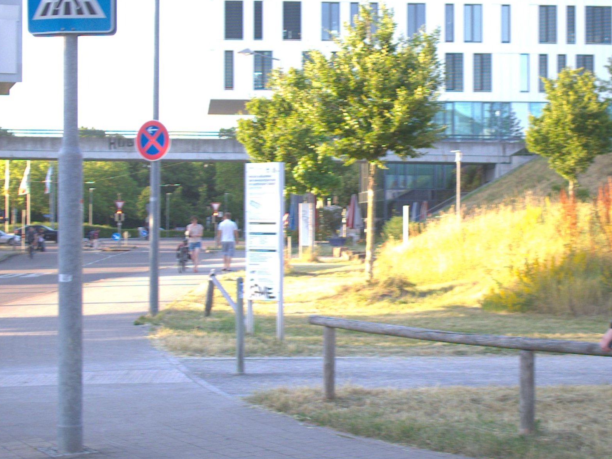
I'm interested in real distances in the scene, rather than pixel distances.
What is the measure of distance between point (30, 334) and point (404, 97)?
8573 millimetres

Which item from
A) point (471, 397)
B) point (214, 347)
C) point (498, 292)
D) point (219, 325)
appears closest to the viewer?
point (471, 397)

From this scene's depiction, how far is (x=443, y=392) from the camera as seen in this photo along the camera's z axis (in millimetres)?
12024

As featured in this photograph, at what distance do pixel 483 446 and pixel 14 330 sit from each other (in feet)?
37.9

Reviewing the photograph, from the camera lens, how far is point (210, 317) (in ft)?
68.7

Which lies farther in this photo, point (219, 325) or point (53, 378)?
point (219, 325)

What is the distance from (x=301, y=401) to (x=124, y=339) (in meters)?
6.38

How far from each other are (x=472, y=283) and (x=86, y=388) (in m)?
14.5

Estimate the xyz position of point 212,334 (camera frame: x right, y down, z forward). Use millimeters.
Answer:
(-1195, 1339, 17083)

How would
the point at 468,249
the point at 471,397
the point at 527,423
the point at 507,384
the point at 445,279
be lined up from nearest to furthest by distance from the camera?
the point at 527,423 → the point at 471,397 → the point at 507,384 → the point at 445,279 → the point at 468,249

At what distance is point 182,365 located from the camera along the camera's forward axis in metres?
13.9

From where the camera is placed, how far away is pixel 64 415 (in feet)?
35.0

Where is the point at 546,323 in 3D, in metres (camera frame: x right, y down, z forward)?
(3.49, 1.35, 19.30)

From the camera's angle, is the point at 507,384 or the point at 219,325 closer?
the point at 507,384

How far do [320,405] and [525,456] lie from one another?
105 inches

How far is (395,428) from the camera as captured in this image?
9.64 metres

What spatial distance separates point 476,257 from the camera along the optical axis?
28685 mm

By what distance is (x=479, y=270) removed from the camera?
26.4 m

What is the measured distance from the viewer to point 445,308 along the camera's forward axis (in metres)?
22.4

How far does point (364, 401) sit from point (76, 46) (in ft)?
13.2

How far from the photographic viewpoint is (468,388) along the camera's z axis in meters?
12.3

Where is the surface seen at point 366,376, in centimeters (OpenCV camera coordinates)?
(60, 145, 1316)

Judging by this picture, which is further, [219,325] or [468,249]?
[468,249]
